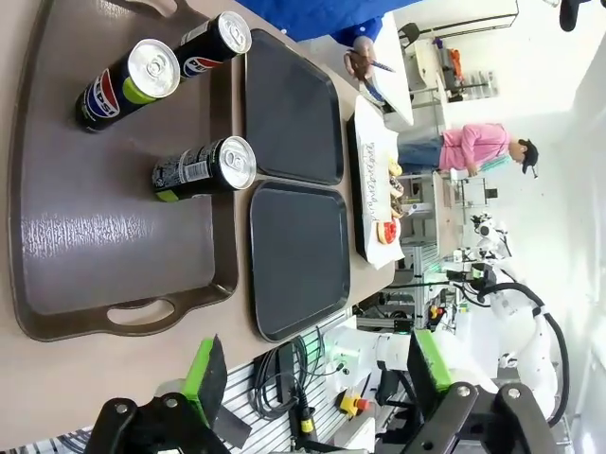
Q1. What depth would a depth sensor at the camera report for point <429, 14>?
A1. approx. 4.09 metres

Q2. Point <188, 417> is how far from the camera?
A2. approx. 0.09 metres

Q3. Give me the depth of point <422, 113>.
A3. approx. 3.84 metres

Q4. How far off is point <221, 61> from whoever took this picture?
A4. approx. 0.33 metres

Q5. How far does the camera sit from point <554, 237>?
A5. approx. 3.60 metres

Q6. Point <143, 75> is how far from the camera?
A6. approx. 0.22 metres

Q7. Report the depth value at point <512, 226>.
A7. approx. 3.99 metres

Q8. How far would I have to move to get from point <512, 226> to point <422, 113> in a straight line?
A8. approx. 1.92 metres

